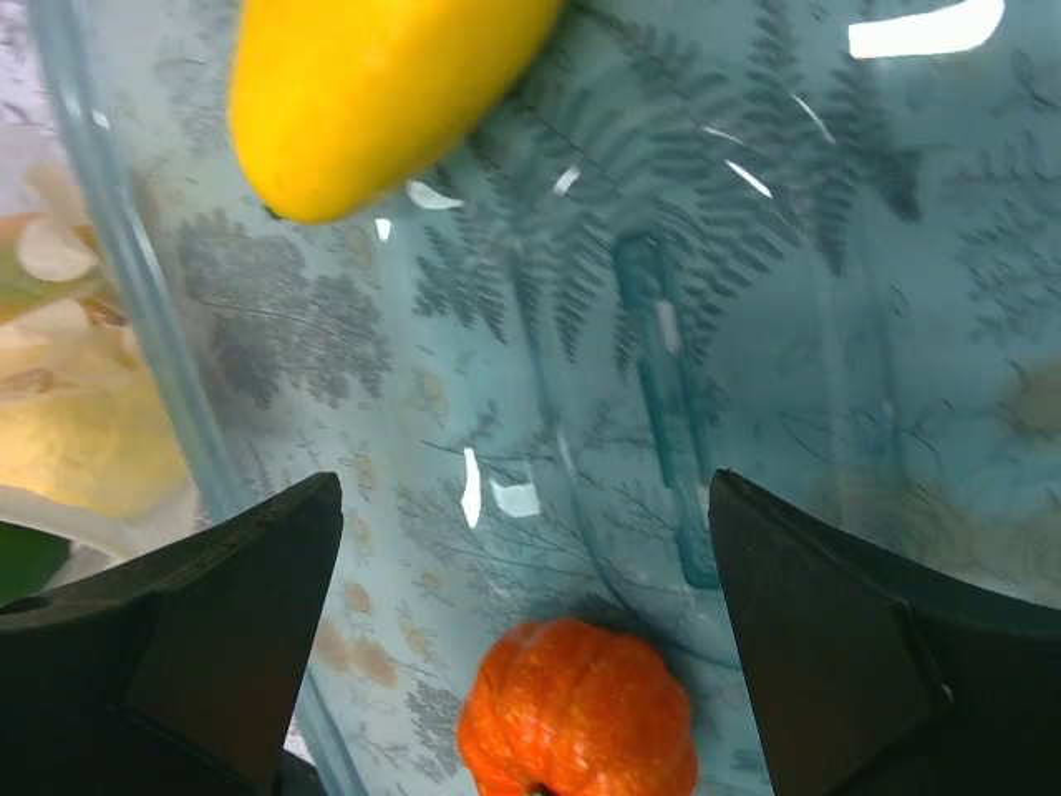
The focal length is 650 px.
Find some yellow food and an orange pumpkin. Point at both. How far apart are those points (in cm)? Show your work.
Yellow food: pixel (355, 92), depth ≈ 14.5 cm
Orange pumpkin: pixel (576, 712), depth ≈ 19.0 cm
Offset in the image plane ≈ 16.8 cm
Depth offset = 19.0 − 14.5 = 4.5 cm
Distance = √(offset in the image plane² + depth offset²) = √(16.8² + 4.5²) = 17.4 cm
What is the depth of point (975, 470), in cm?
15.4
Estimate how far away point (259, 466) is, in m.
0.325
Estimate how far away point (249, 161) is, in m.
0.171
